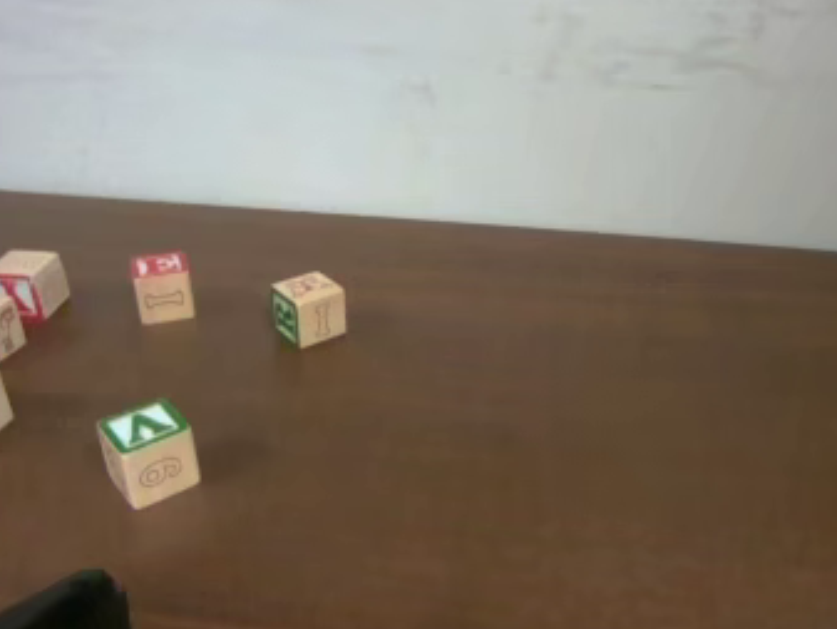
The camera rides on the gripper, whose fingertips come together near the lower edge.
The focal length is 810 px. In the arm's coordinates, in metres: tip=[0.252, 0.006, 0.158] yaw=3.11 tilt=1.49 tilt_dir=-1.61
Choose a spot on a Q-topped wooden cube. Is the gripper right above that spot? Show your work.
Q-topped wooden cube: pixel (306, 297)
Going straight down, the gripper lands: below the image
Error right in the image: about -0.109 m
Error up in the image: about 0.332 m
Image right, in the arm's axes = (cos(yaw), sin(yaw)) = (cos(3.11), sin(3.11)) = (-1.000, 0.032)
Image up, in the arm's axes = (-sin(yaw), cos(yaw)) = (-0.032, -1.000)
Move = error right * image right + error up * image up = -0.109 * (-1.000, 0.032) + 0.332 * (-0.032, -1.000) = (0.098, -0.335) m
New position = tip + move = (0.252, 0.006) + (0.098, -0.335) = (0.350, -0.329) m
Length of the move = sqrt(0.098^2 + (-0.335)^2) = 0.349 m
Lined up (within 0.02 m)? 0.349 >= 0.02, so no
